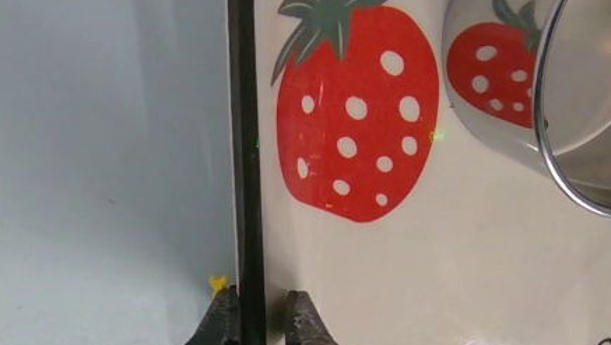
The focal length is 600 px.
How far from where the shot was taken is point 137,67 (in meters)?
0.12

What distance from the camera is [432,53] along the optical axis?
14.1cm

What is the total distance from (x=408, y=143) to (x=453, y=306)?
53 millimetres

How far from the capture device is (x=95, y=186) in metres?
0.13

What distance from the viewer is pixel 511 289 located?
175 millimetres

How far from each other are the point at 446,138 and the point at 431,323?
54 millimetres

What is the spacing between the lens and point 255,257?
0.472ft

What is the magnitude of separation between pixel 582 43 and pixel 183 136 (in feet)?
0.32

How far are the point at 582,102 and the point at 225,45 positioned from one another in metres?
0.09

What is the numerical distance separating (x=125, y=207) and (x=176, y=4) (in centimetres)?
4.5

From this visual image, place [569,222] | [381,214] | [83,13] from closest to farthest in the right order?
[83,13] < [381,214] < [569,222]

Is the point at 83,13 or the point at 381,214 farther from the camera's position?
the point at 381,214

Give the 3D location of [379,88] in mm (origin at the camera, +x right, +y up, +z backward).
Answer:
(16, 19, -140)

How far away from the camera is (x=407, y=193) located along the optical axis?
15.2 centimetres

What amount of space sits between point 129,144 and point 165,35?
0.080ft

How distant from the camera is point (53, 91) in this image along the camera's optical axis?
121 millimetres

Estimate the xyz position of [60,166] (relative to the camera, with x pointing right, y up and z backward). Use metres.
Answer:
(-0.052, 0.001, -0.126)

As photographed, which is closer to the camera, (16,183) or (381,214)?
(16,183)

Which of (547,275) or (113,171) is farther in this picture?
(547,275)

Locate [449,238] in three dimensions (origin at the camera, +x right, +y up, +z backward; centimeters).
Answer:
(3.8, -1.8, -16.1)

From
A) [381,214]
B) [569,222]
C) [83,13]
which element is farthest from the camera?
[569,222]

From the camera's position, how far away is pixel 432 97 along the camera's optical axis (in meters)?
0.14

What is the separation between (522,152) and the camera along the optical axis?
142mm
